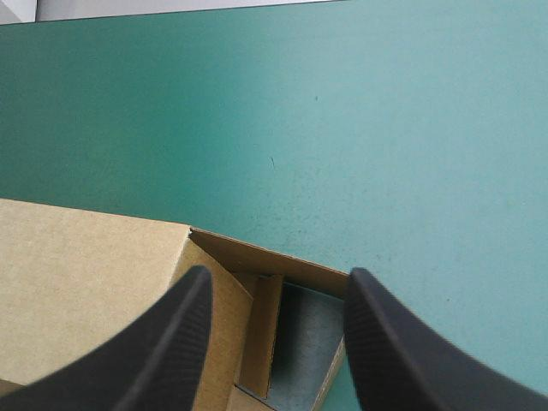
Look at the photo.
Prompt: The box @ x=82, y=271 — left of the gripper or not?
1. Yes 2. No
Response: 1

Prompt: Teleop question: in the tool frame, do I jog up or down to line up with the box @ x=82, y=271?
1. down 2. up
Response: 1

